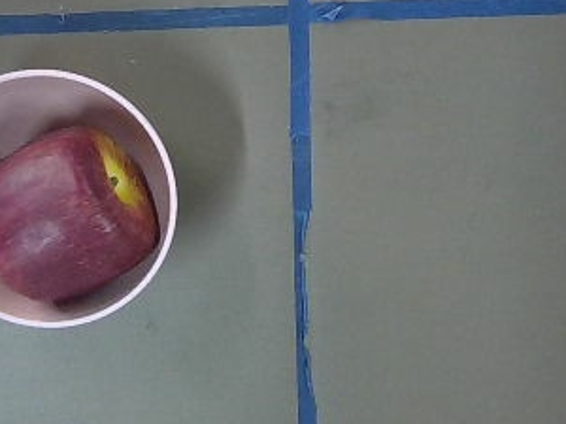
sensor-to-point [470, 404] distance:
47.5 centimetres.
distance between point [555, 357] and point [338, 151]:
15.9 centimetres.
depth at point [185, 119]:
44.2 centimetres.
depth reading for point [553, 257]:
45.5 centimetres.
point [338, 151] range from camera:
44.5 centimetres.
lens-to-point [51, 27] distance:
43.2 centimetres.
